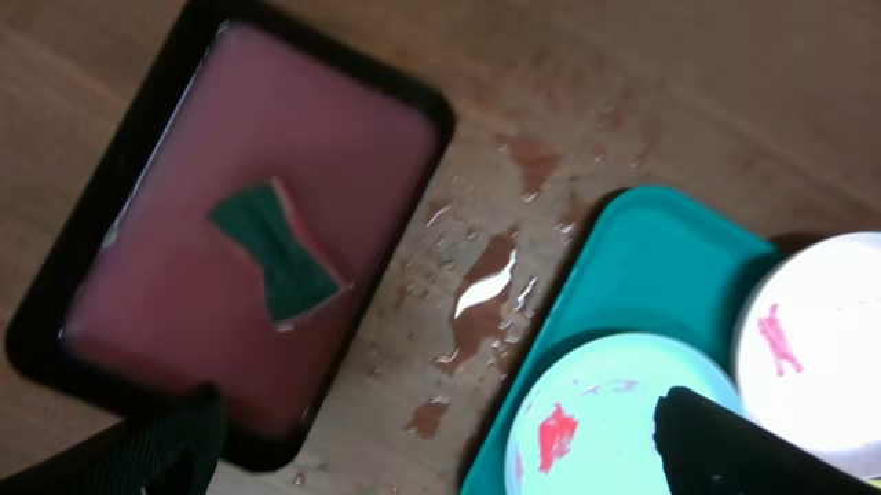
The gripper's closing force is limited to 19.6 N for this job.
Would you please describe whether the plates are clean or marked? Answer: The plates are marked with reddish-pink smears.
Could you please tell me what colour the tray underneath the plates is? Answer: Teal green
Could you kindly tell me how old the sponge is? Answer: I'm afraid the sponge's age can't be told from this photo.
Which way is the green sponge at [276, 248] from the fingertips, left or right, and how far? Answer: left by 107 mm
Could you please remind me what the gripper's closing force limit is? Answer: 19.6 N
